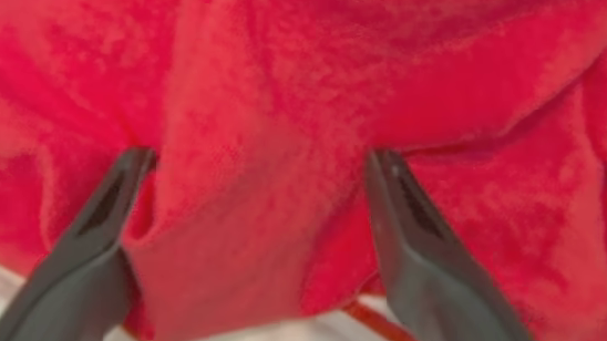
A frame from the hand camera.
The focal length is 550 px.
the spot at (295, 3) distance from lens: 3.4 in.
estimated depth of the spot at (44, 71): 3.8 in.
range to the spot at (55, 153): 3.6 in.
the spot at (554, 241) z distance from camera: 3.7 in.
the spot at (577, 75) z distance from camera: 3.7 in.
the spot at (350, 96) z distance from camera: 3.7 in.
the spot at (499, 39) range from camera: 3.5 in.
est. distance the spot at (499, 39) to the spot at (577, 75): 0.6 in.
